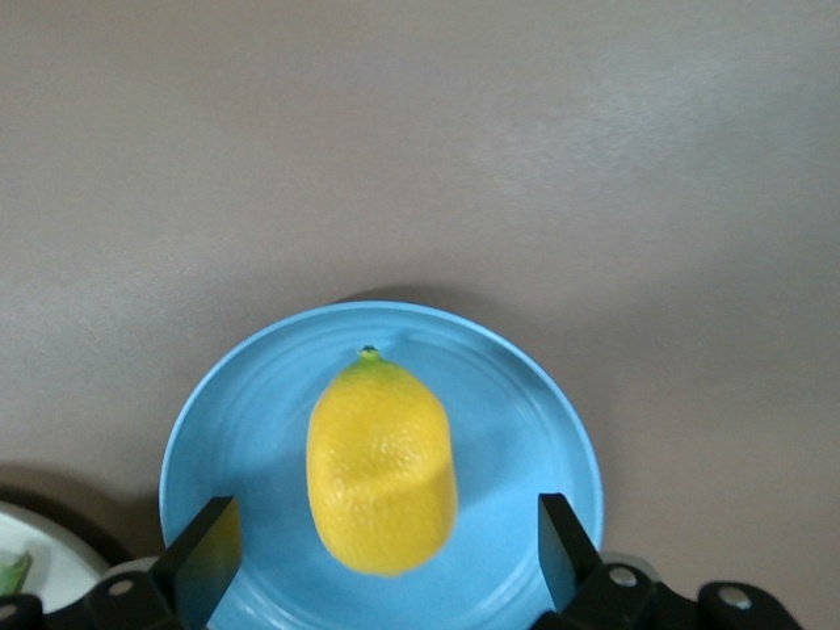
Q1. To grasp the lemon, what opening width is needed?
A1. about 5.5 cm

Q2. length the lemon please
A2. about 8.8 cm

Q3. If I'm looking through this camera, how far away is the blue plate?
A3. about 22.4 cm

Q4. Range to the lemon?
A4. about 17.9 cm

